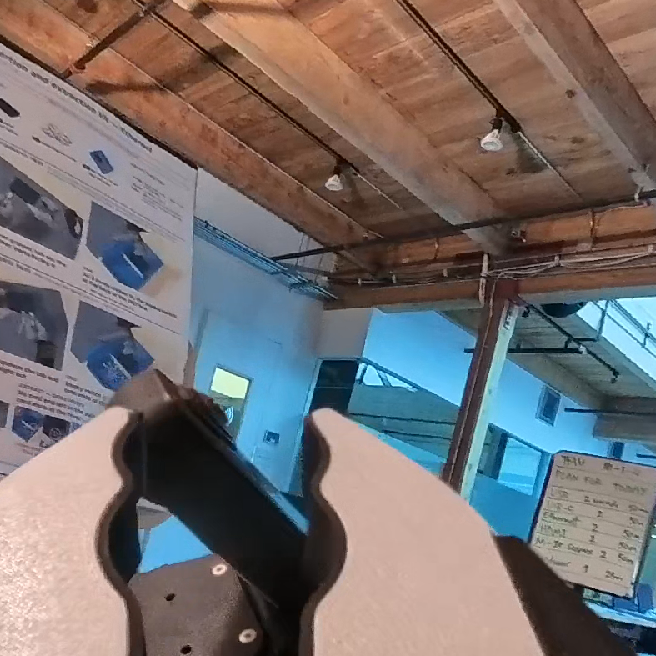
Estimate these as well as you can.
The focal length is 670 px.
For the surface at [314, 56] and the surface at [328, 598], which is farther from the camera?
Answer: The surface at [314, 56]
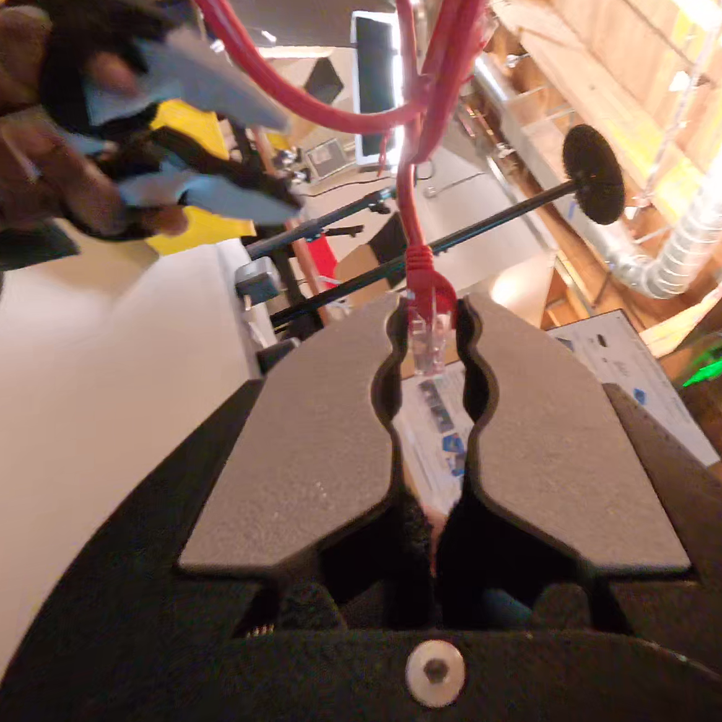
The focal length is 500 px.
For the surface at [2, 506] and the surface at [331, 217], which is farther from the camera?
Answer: The surface at [331, 217]
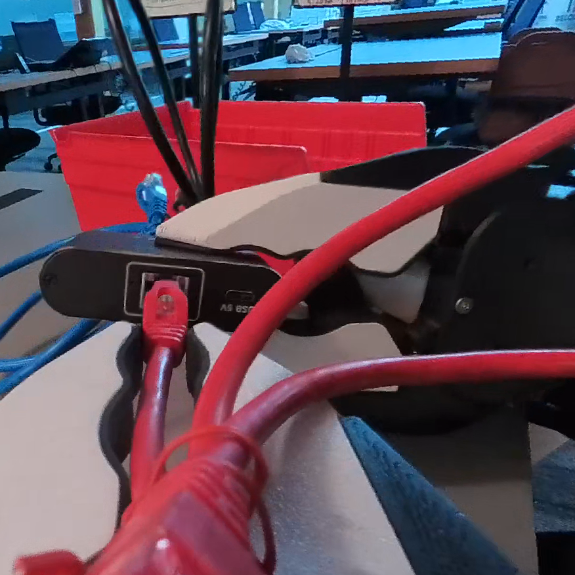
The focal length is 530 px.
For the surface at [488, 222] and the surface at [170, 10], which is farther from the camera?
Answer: The surface at [170, 10]
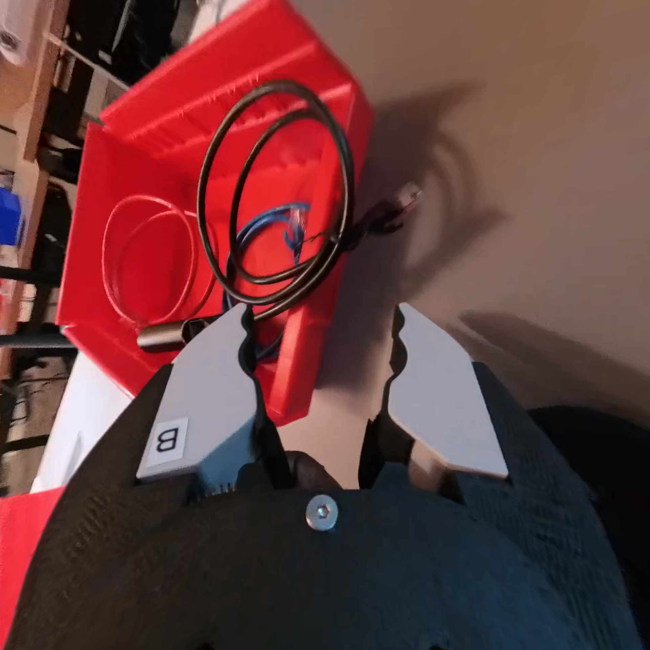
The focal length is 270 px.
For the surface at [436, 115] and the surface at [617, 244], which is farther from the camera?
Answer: The surface at [436, 115]
